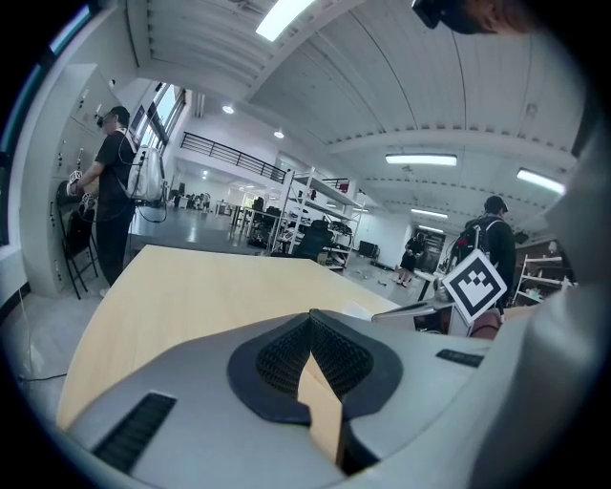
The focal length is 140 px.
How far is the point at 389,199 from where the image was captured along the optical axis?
15.387 feet

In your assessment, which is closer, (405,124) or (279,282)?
(279,282)

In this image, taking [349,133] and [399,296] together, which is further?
[399,296]

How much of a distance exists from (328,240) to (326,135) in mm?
2105

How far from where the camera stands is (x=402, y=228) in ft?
15.240

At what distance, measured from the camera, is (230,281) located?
0.462 metres

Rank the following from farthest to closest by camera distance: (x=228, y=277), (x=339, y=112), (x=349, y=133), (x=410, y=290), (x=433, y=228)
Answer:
1. (x=433, y=228)
2. (x=410, y=290)
3. (x=349, y=133)
4. (x=339, y=112)
5. (x=228, y=277)

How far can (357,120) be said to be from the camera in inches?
71.04

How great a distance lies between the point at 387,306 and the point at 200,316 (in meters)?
0.710

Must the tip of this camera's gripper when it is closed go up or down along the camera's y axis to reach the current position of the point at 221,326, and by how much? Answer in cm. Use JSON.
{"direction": "down", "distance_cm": 12.8}

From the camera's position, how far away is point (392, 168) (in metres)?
2.851

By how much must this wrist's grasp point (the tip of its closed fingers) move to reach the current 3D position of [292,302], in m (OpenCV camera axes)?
(-0.058, 0.144, 0.355)

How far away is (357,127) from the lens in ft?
6.448

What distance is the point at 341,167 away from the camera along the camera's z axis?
3307 millimetres

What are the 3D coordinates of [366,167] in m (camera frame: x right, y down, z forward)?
(1.485, -1.936, 3.258)

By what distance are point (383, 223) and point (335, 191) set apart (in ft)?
10.227

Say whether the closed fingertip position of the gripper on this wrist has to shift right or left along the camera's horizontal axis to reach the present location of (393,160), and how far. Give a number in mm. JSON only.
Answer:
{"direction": "right", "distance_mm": 1454}

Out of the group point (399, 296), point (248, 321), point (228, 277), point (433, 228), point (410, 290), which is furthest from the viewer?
point (433, 228)

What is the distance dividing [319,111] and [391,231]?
4516mm

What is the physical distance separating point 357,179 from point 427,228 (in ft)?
11.434

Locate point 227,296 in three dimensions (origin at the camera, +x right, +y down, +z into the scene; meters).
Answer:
(-0.231, 0.153, 0.375)

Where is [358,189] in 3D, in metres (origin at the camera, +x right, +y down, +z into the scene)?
(1.478, -1.576, 3.902)

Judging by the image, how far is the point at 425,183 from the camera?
2.839 m

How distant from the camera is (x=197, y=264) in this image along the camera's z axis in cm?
47.9

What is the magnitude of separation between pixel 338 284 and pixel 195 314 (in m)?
0.648

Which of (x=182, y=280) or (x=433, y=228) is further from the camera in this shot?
(x=433, y=228)

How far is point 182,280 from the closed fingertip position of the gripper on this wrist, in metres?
0.459
